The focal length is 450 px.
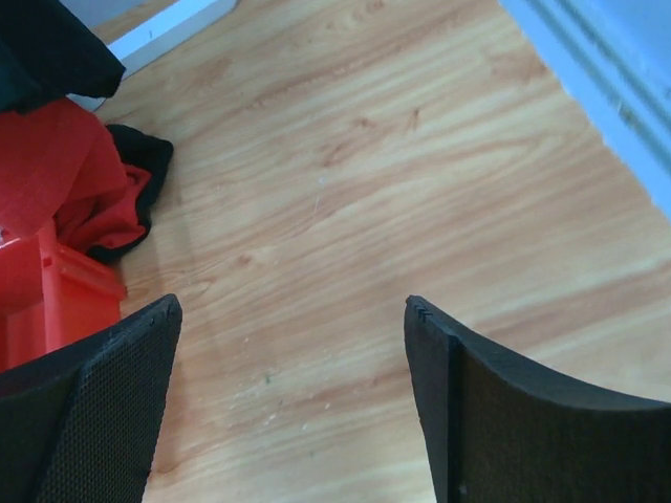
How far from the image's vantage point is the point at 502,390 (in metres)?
0.08

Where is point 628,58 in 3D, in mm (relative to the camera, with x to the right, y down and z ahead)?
(236, -156, 372)

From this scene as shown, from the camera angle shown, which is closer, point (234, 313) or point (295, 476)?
point (295, 476)

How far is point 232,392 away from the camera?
0.975ft

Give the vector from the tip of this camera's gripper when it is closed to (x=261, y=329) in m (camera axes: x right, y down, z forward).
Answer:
(-0.037, 0.035, 0.160)

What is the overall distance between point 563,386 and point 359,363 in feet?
0.71

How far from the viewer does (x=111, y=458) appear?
0.09 metres

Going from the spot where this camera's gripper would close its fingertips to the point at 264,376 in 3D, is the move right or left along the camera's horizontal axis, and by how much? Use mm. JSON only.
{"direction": "left", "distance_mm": 33}

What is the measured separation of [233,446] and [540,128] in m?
0.30

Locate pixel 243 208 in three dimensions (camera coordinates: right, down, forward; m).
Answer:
(-0.072, -0.034, 0.347)

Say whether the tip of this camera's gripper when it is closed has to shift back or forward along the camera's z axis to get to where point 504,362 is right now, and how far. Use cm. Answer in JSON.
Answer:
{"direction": "back", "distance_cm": 5.6}

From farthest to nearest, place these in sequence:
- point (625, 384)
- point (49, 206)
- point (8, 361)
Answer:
point (8, 361)
point (625, 384)
point (49, 206)

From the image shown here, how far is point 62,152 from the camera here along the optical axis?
0.23 metres

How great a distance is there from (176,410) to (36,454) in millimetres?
252

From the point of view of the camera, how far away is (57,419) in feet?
0.24

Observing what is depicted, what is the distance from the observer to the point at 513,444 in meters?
0.07

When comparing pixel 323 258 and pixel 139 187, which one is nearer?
pixel 323 258

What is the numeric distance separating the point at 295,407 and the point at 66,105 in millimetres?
219

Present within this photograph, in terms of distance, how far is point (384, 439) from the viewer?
0.27 m

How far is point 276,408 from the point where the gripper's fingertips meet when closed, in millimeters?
163

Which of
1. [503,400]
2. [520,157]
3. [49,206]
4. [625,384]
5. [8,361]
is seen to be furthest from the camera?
[8,361]

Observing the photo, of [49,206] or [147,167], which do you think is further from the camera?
[147,167]

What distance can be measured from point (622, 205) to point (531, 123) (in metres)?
0.08

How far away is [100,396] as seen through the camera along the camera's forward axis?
8.9 centimetres

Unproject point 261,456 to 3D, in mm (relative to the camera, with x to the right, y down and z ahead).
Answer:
(-46, 128, 279)

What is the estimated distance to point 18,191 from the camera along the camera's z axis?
8.46 inches

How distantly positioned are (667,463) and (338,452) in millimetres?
247
